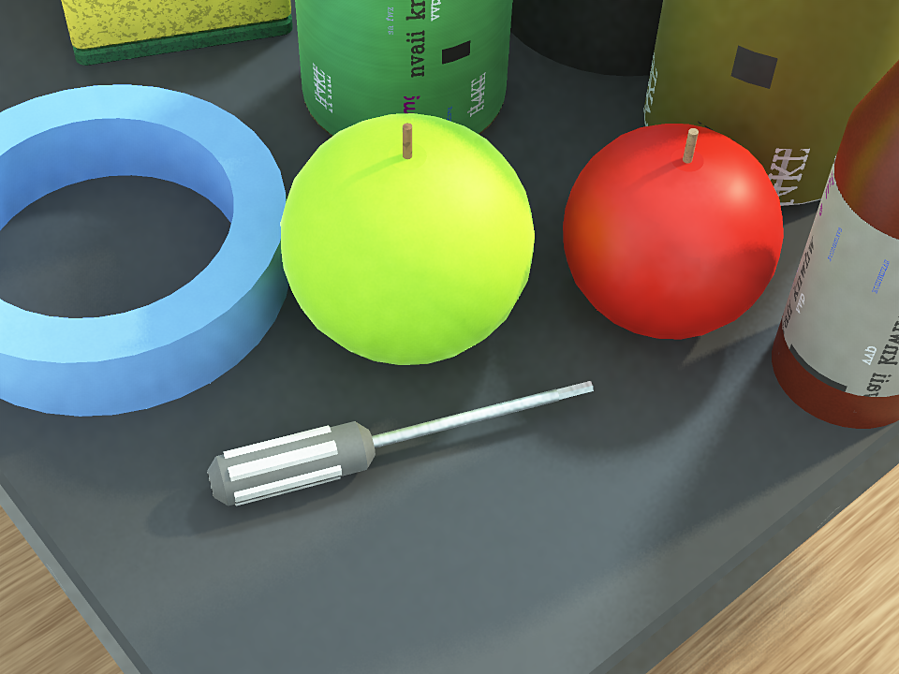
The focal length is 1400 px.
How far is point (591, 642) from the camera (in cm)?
34.1
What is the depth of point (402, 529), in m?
0.359
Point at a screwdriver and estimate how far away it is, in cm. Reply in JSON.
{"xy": [336, 451], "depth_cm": 35.8}
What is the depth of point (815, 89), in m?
0.387
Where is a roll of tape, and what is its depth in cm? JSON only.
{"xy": [180, 323], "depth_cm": 36.8}
